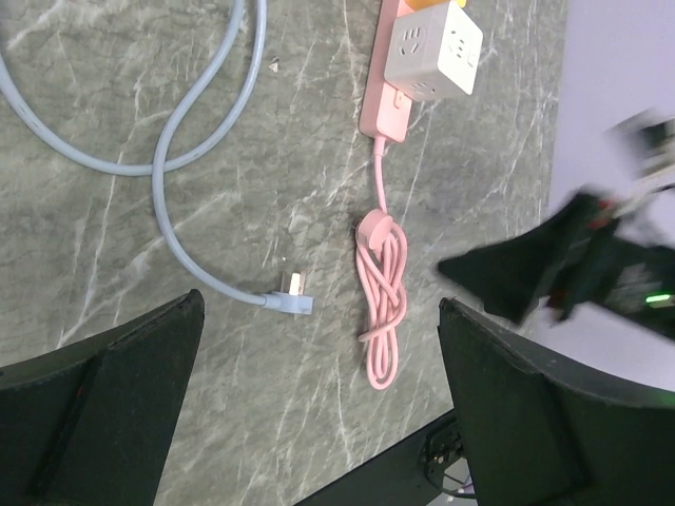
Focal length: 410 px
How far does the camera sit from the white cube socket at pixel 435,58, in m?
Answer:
approx. 0.340 m
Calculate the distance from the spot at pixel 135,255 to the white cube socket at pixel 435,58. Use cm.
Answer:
approx. 28.0 cm
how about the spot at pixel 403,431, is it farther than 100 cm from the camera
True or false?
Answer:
false
